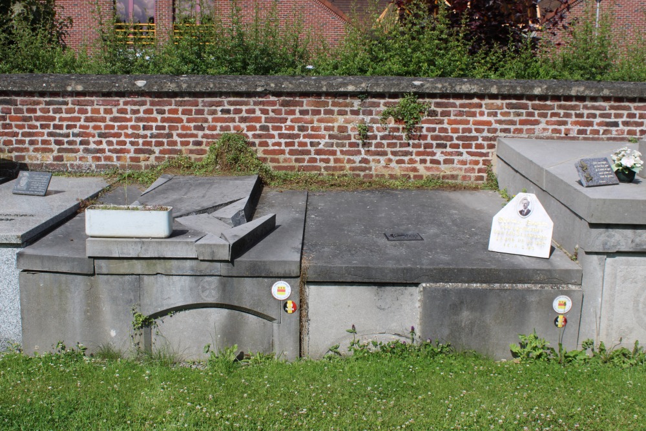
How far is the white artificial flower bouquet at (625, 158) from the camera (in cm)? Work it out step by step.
Opposite edges: (611, 160), (642, 160)
Actual span ≈ 24.2 cm
Apparent span = 642 − 611 = 31 px
Focal length ≈ 590 px
Depth = focal length × actual span / apparent span = 590 × 24.2 / 31 = 460.6 cm
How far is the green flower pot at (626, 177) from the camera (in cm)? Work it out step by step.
Opposite edges: (614, 174), (635, 174)
Actual span ≈ 16.2 cm
Apparent span = 635 − 614 = 21 px
Depth = focal length × actual span / apparent span = 590 × 16.2 / 21 = 455.1 cm
